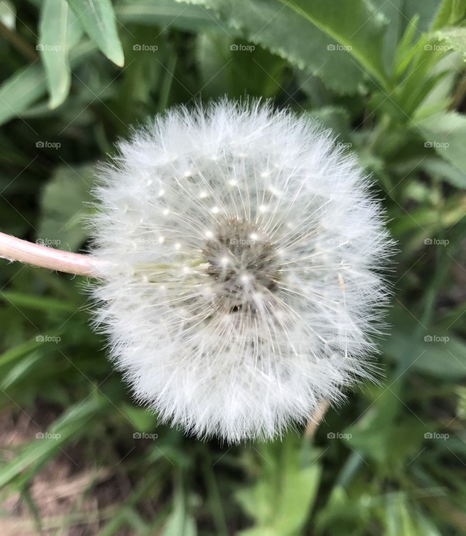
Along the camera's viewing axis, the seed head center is 9 cm out.
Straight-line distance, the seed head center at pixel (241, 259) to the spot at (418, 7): 6 cm.
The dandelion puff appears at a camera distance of 9 cm.
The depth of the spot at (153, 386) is 9 cm.
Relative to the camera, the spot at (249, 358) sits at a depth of 9 cm.
